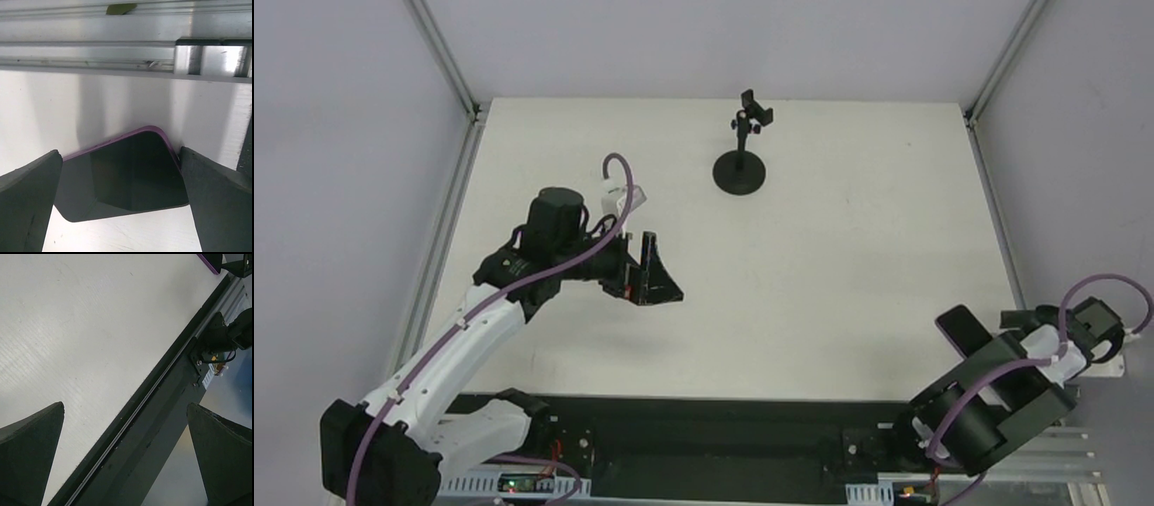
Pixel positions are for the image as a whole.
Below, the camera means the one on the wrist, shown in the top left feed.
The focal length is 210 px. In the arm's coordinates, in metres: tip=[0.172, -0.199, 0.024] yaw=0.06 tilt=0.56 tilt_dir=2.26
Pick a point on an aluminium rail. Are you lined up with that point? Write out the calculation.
Aluminium rail: at (111, 58)
Going straight down, the gripper lands at: (124, 147)
Error right in the picture ~ -0.015 m
Error up in the picture ~ 0.063 m
Picture right, in the arm's axes = (cos(yaw), sin(yaw)) = (cos(0.06), sin(0.06)) = (0.998, 0.060)
Picture up, in the arm's axes = (-sin(yaw), cos(yaw)) = (-0.060, 0.998)
Move = error right * picture right + error up * picture up = -0.015 * (0.998, 0.060) + 0.063 * (-0.060, 0.998) = (-0.019, 0.062) m
Goal = tip + move = (0.172, -0.199) + (-0.019, 0.062) = (0.153, -0.137) m
Distance to move = sqrt((-0.019)**2 + 0.062**2) = 0.065 m
Lined up (within 0.02 m)? 0.065 >= 0.02, so no
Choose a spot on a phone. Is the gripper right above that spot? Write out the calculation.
Phone: at (132, 173)
Going straight down, the gripper lands at: (124, 147)
Error right in the picture ~ 0.007 m
Error up in the picture ~ -0.022 m
Picture right, in the arm's axes = (cos(yaw), sin(yaw)) = (cos(0.06), sin(0.06)) = (0.998, 0.060)
Picture up, in the arm's axes = (-sin(yaw), cos(yaw)) = (-0.060, 0.998)
Move = error right * picture right + error up * picture up = 0.007 * (0.998, 0.060) + (-0.022) * (-0.060, 0.998) = (0.008, -0.022) m
Goal = tip + move = (0.172, -0.199) + (0.008, -0.022) = (0.180, -0.221) m
Distance to move = sqrt(0.008**2 + (-0.022)**2) = 0.023 m
Lined up (within 0.02 m)? 0.023 >= 0.02, so no
